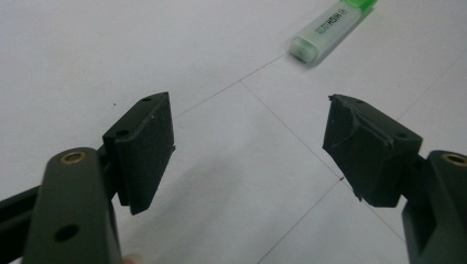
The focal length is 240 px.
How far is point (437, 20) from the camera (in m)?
0.232
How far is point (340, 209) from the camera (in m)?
0.133
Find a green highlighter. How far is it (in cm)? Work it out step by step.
Pixel: (316, 37)
Edge pixels: (322, 15), (342, 36)
Apparent span = sqrt((342 - 322)**2 + (36 - 15)**2) = 29 px
Physical span ~ 2.3 cm
Depth = focal length * physical span / apparent span = 240 * 2.3 / 29 = 19.0 cm
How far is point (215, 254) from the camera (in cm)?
11.6
